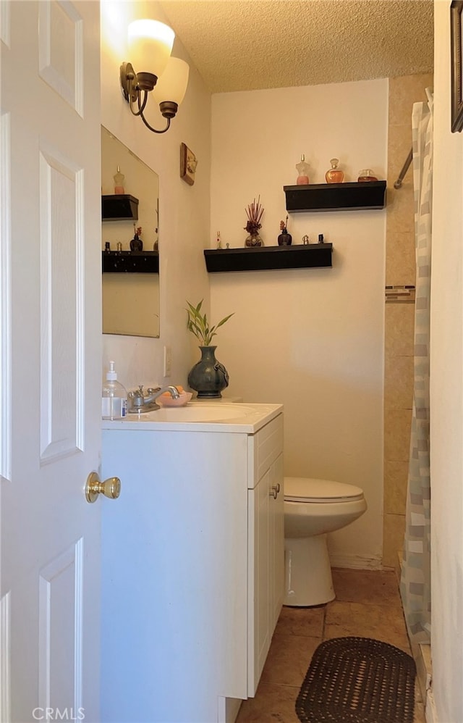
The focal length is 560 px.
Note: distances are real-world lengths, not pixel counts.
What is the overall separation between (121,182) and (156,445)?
0.87 m

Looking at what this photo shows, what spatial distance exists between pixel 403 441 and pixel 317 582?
81 cm

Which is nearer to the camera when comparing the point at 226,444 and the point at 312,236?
the point at 226,444

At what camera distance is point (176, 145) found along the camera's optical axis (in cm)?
236

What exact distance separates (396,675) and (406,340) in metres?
1.47

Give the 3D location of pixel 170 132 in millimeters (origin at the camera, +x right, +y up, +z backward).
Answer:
(-249, 930, -2283)

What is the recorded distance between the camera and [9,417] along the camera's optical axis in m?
0.78

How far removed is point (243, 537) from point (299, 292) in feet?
5.48

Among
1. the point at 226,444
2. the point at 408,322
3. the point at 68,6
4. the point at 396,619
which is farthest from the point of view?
the point at 408,322

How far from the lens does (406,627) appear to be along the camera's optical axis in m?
2.09

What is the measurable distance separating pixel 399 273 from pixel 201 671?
199cm

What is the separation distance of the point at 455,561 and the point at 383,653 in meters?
1.08

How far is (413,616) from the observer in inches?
75.8

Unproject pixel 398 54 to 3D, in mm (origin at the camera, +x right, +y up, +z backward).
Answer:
(749, 1370, -2506)

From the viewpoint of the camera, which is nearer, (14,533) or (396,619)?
(14,533)

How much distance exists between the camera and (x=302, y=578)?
2363mm

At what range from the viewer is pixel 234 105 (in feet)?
9.55

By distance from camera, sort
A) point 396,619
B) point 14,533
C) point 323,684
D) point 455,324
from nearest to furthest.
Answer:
point 14,533
point 455,324
point 323,684
point 396,619

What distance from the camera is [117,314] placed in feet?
5.84

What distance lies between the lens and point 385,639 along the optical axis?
6.87 ft

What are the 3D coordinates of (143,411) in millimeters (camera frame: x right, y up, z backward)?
(-269, -151, -1713)

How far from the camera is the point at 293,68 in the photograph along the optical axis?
263cm
